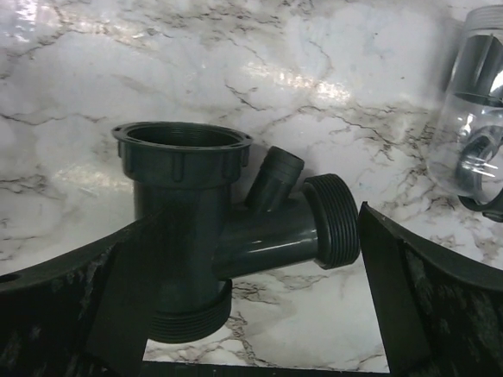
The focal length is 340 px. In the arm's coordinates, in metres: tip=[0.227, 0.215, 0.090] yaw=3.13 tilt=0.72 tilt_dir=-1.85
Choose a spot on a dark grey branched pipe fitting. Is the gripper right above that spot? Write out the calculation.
Dark grey branched pipe fitting: at (183, 165)
Going straight down, the gripper lands at: (250, 193)
Error right in the image ≈ -0.034 m
Error up in the image ≈ 0.023 m
Image right, in the arm's axes = (cos(yaw), sin(yaw)) = (cos(3.13), sin(3.13)) = (-1.000, 0.012)
Image up, in the arm's axes = (-sin(yaw), cos(yaw)) = (-0.012, -1.000)
Move = error right × image right + error up × image up = -0.034 × (-1.000, 0.012) + 0.023 × (-0.012, -1.000) = (0.034, -0.023) m
Target = tip + move = (0.227, 0.215) + (0.034, -0.023) = (0.261, 0.192) m
Distance to move = √(0.034² + (-0.023)²) = 0.041 m
Lined up (within 0.02 m)? 0.041 ≥ 0.02, so no
